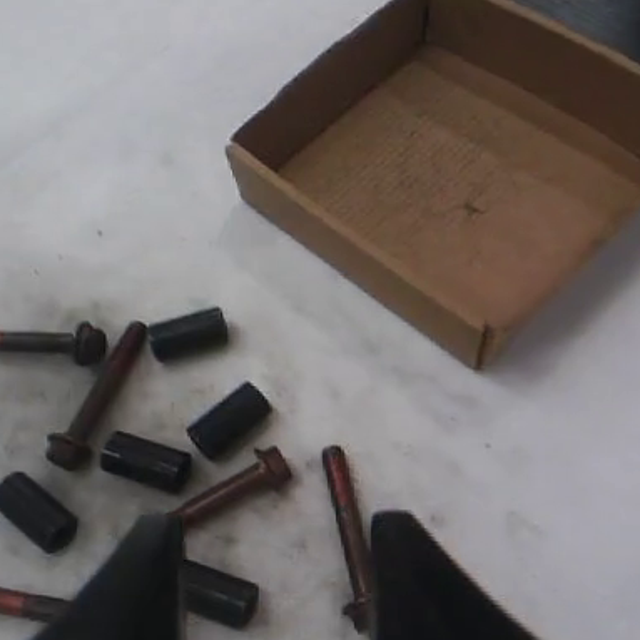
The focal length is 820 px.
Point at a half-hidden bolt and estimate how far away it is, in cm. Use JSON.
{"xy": [67, 446], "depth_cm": 34.5}
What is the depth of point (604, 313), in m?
0.368
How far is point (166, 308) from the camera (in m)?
0.390
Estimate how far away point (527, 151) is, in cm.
41.2
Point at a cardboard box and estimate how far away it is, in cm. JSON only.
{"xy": [457, 154], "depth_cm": 41.5}
